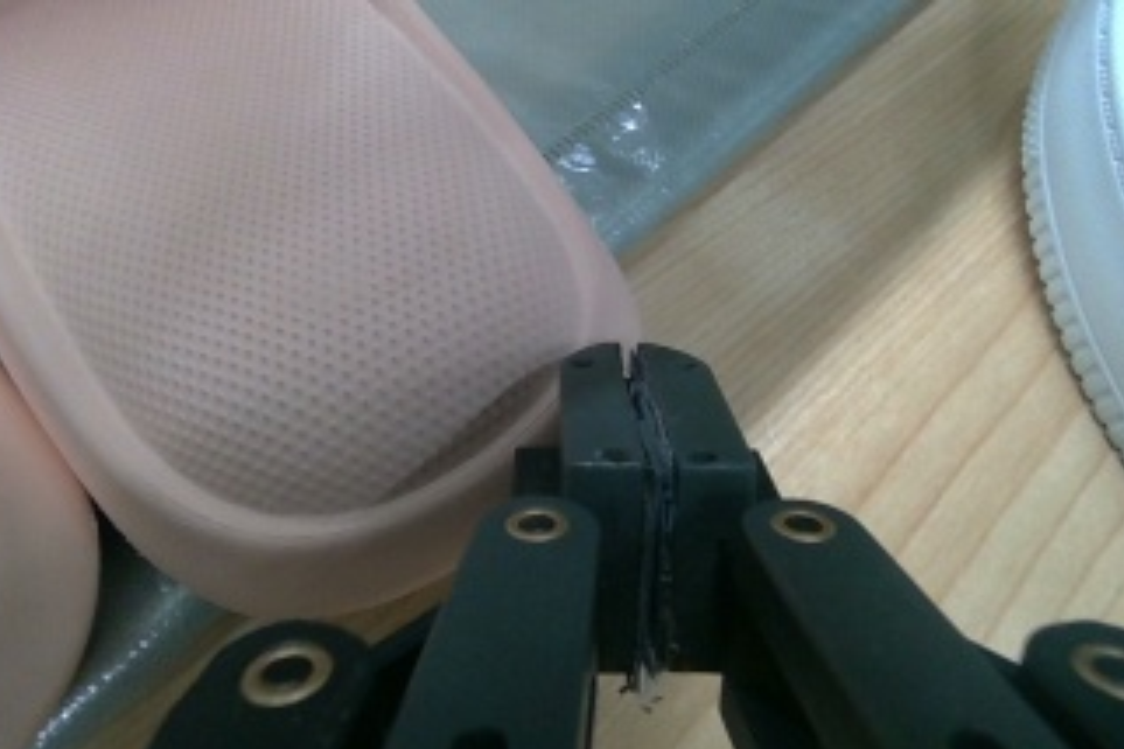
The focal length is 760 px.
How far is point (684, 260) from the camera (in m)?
0.161
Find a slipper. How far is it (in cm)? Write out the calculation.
Position in the image: (281, 264)
Edge pixels: (16, 377), (456, 60)
Apparent size = √((456 - 16)² + (377 - 60)²) = 542 px
Real size ≈ 8.8 cm
Distance from the camera = focal length × real size / apparent size = 760 × 8.8 / 542 = 12.3 cm
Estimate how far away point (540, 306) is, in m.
0.107
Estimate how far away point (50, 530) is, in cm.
10.6
